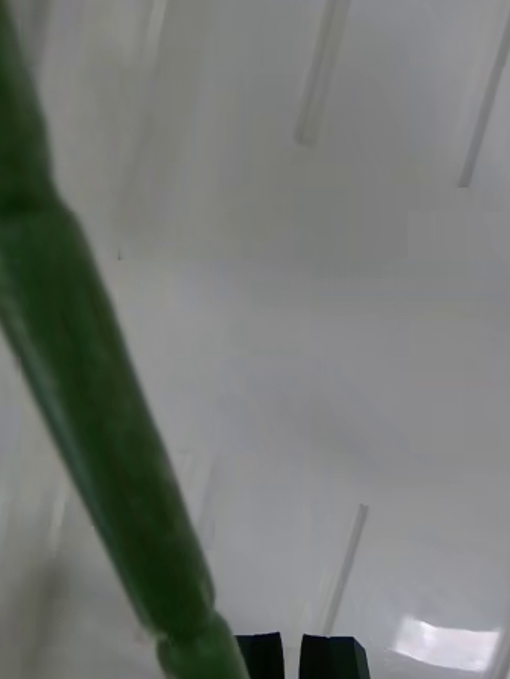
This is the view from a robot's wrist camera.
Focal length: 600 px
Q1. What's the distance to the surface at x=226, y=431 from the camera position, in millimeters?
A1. 200 mm

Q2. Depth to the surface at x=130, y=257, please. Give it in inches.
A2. 7.7 in

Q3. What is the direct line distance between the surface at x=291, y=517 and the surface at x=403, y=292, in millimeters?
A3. 84 mm

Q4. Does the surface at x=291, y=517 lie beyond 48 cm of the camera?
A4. no

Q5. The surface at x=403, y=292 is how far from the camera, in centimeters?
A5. 18.6 cm

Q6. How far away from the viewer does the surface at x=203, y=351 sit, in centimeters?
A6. 19.7 cm

